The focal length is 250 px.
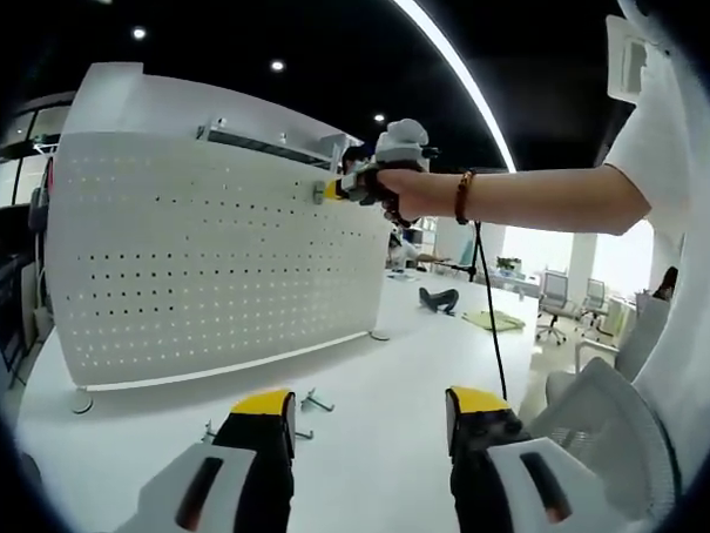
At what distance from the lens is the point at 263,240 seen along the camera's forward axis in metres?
0.393

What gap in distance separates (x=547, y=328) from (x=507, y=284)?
1.033m

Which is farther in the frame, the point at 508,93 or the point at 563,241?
the point at 563,241

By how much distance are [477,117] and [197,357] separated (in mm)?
3995

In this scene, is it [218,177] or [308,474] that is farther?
[218,177]

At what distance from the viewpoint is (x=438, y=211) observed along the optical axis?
27.9 centimetres

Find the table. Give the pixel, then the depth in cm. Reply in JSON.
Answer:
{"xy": [373, 458], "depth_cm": 23.9}

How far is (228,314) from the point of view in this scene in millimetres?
366

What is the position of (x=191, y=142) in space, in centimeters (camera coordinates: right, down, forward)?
(-23.4, -17.8, 26.6)

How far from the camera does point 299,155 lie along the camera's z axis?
2535mm

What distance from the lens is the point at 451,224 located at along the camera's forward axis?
5.058 metres

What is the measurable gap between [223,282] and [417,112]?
12.353 ft

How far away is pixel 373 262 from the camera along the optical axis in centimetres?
61.5

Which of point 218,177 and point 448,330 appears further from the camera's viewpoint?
point 448,330

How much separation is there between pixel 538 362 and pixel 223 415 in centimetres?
295.4

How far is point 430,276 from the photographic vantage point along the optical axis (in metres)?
1.944

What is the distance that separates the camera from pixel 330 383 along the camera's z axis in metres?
0.403

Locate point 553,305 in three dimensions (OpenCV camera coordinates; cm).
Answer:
(295.2, 56.0, 280.4)
